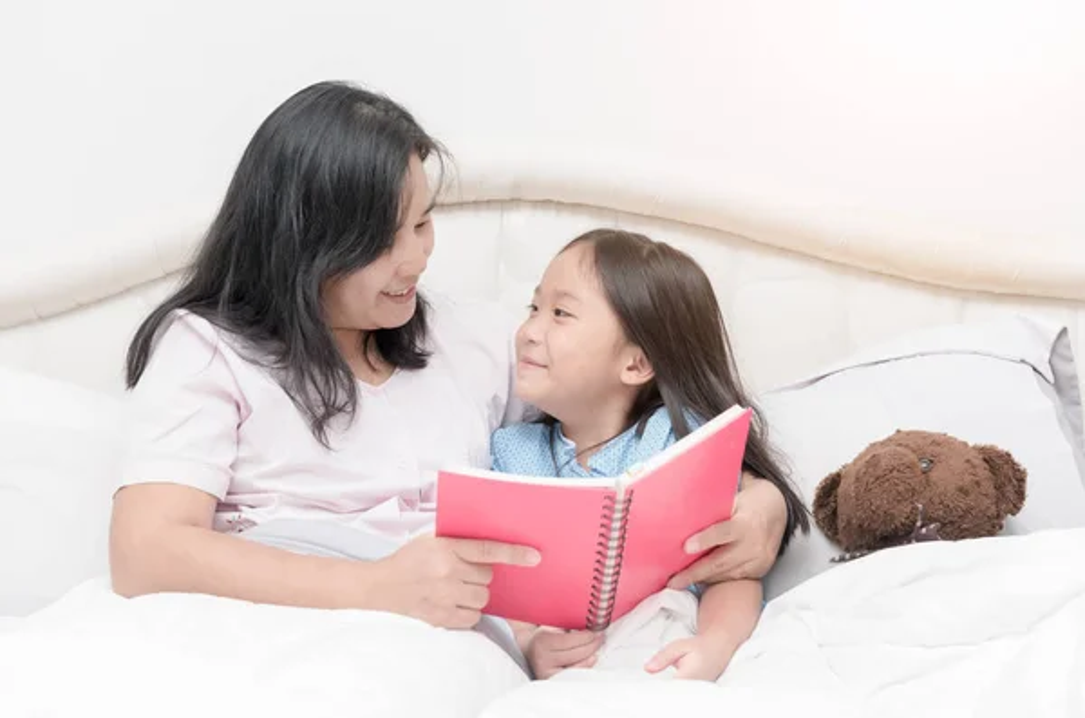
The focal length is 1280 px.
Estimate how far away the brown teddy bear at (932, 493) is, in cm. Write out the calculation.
Edges: (812, 505), (1028, 474)
True size ~ 20.4 cm
Apparent size = sqrt((1028 - 812)**2 + (505 - 474)**2) = 218 px
Distance = focal length * true size / apparent size = 1280 * 20.4 / 218 = 119.8 cm
